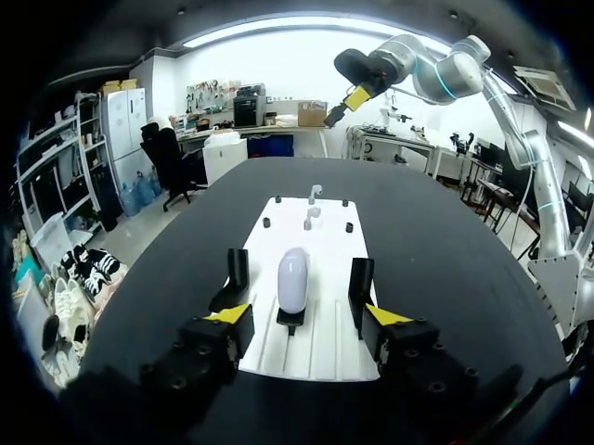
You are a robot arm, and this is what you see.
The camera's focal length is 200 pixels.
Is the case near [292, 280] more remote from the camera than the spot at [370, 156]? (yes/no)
no

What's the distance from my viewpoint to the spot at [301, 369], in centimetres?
about 12.6 cm

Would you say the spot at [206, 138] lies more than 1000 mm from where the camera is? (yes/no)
yes

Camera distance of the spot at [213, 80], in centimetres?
about 222.6 cm

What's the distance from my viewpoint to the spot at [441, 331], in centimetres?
about 15.1 cm

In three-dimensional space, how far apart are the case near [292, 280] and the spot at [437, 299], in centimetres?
about 17.4 cm

